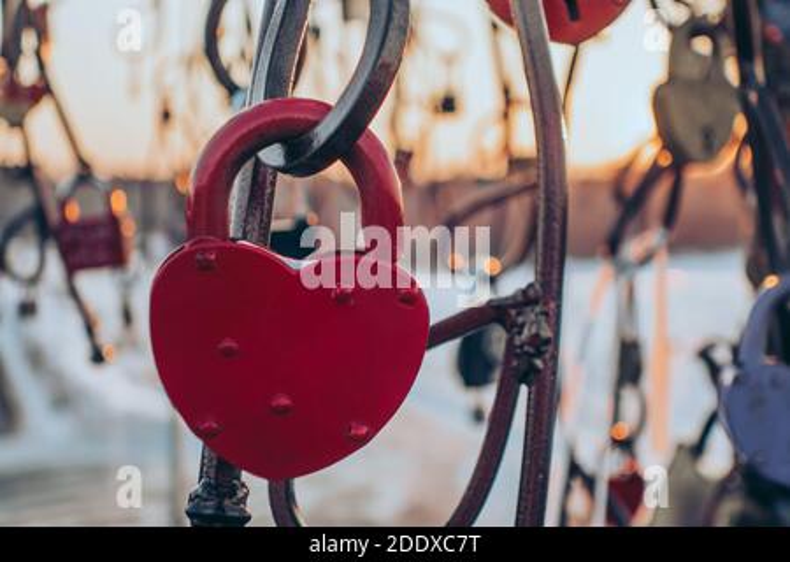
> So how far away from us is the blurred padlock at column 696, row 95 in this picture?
104.5 cm.
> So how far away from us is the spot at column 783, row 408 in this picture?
82.1 cm.
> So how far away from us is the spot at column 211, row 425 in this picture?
60.3 cm.
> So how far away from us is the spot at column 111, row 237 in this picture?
140.9 cm.
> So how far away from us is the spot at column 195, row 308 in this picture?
59.1 cm.
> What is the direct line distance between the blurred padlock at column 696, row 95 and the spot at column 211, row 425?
51.4 cm.
